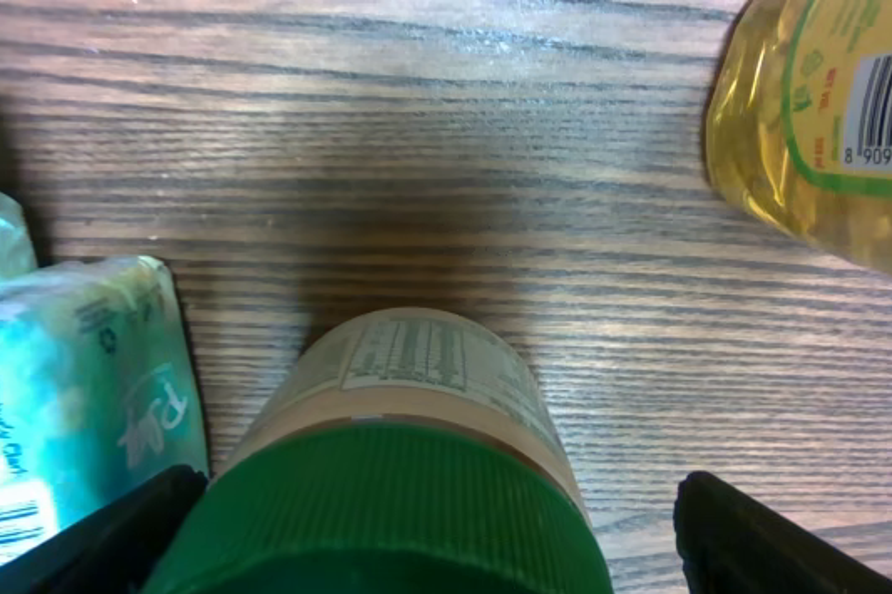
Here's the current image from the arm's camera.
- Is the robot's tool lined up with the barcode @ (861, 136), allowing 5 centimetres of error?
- no
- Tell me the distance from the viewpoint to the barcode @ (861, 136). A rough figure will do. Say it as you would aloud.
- eight centimetres
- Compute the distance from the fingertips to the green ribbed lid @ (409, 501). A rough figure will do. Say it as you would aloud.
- three centimetres
